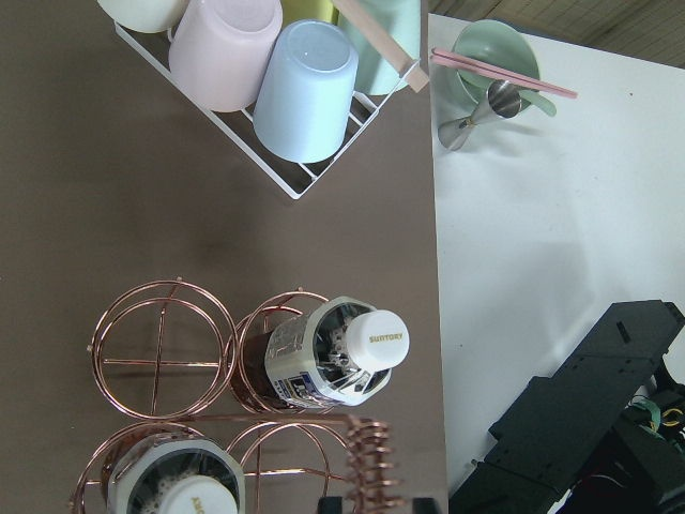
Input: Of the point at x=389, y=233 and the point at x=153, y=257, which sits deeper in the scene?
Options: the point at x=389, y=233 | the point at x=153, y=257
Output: the point at x=389, y=233
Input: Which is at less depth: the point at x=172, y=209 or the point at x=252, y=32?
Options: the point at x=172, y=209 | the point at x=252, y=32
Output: the point at x=252, y=32
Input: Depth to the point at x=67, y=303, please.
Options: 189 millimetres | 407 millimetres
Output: 407 millimetres
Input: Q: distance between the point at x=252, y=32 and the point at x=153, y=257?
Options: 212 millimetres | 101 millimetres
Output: 212 millimetres
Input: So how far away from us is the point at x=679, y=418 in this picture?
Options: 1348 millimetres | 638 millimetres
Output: 638 millimetres
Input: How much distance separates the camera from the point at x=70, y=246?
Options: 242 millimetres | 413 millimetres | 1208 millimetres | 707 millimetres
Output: 413 millimetres
